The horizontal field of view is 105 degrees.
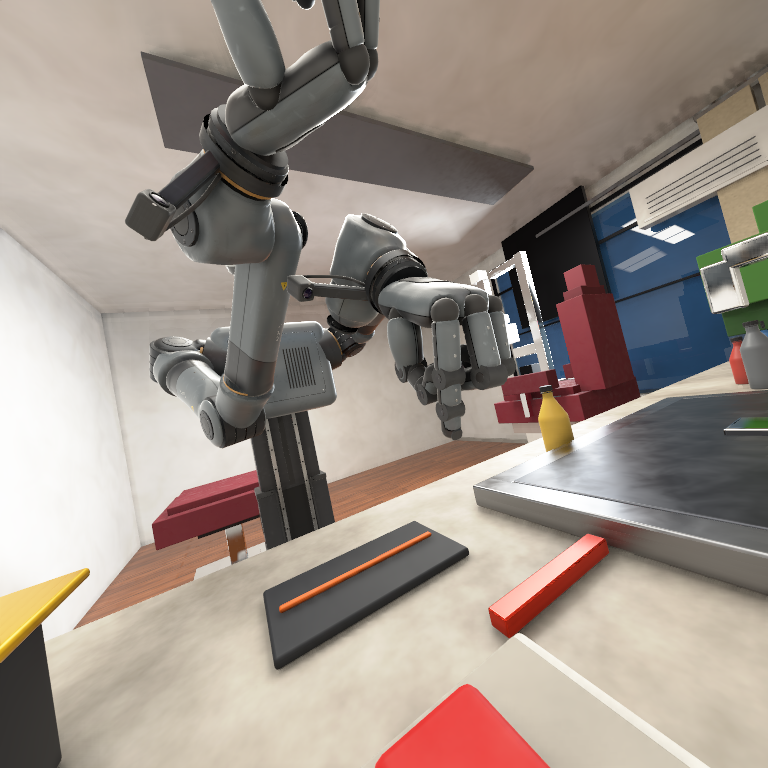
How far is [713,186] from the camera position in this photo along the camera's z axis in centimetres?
233.4

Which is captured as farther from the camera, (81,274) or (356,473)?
(356,473)

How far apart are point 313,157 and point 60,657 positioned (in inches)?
99.96

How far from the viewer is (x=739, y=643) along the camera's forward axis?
22.0 centimetres

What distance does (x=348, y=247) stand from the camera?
30.2 cm

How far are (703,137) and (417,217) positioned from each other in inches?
93.92

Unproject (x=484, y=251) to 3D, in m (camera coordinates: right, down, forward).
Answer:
(1.517, -2.001, 4.382)

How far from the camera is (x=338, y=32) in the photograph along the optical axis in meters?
0.160

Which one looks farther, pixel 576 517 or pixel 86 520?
pixel 86 520

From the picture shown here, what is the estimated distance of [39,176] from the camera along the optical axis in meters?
1.845

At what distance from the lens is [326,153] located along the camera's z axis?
6.602 feet

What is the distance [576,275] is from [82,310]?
4972mm

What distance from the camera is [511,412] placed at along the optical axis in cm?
267.3

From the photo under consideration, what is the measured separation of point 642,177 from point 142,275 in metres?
5.190

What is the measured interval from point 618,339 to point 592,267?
2.005ft

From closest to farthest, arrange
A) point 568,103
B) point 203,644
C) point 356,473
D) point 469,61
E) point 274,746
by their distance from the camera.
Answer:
point 274,746
point 203,644
point 469,61
point 568,103
point 356,473

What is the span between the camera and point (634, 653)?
0.752 ft

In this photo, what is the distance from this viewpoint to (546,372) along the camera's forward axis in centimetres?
222.3

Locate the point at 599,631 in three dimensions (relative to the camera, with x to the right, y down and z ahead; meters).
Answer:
(0.188, 0.216, 0.253)

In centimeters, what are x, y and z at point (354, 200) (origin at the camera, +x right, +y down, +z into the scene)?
(-27.3, -169.5, 268.1)

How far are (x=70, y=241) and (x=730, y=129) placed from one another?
5.339m

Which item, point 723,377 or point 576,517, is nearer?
point 576,517

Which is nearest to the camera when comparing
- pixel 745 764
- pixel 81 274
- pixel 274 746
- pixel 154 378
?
pixel 745 764
